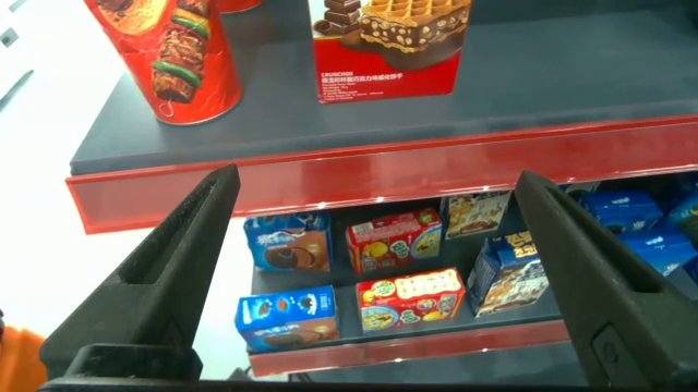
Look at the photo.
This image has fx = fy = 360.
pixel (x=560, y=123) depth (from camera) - 24 centimetres
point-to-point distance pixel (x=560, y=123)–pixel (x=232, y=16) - 32 centimetres
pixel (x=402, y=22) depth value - 21 centimetres
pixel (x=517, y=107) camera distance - 24 centimetres
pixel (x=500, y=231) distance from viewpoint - 63 centimetres
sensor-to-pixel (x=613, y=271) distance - 8 centimetres
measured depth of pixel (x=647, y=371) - 7 centimetres
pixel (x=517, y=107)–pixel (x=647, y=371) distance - 21 centimetres
